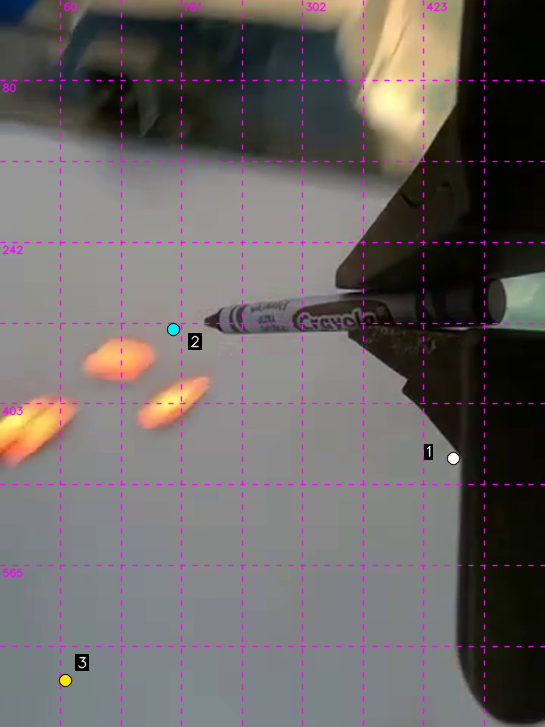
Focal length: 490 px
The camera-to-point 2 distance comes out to 267 millimetres.
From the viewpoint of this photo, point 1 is 232 millimetres away.
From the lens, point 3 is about 179 millimetres away.
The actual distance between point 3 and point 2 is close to 164 millimetres.
